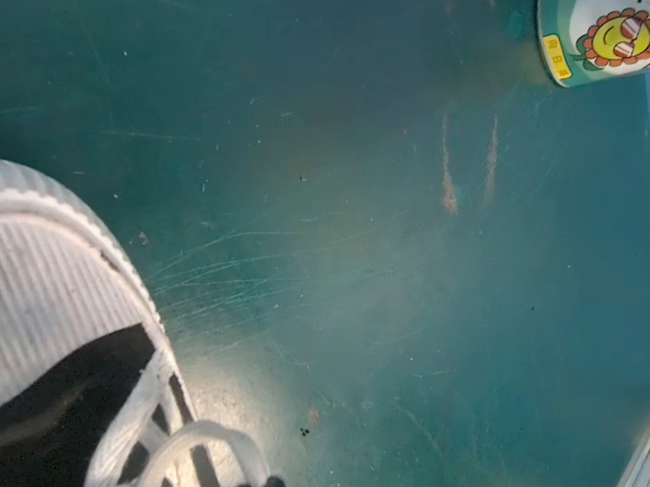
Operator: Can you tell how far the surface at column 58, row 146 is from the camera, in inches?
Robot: I'd estimate 5.0 inches.
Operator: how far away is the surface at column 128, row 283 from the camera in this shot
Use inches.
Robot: Close to 4.4 inches.
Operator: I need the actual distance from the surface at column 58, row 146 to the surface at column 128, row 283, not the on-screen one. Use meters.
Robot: About 0.049 meters.
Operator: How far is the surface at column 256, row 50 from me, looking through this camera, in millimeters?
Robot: Estimated at 173 millimeters.
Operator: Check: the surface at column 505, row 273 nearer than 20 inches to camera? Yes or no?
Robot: yes
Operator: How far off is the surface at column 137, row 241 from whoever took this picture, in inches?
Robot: Approximately 5.7 inches.
